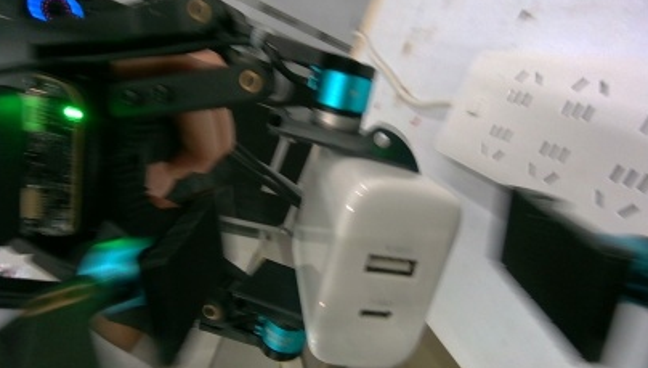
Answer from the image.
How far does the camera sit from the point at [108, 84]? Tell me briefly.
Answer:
Its depth is about 0.085 m.
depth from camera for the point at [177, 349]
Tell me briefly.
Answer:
Roughly 0.077 m.
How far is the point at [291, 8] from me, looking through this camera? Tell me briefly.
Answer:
It's roughly 1.175 m from the lens.
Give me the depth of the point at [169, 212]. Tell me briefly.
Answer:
Close to 0.112 m.
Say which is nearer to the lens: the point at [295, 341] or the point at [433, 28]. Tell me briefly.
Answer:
the point at [295, 341]
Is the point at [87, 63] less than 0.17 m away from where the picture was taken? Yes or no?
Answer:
Yes
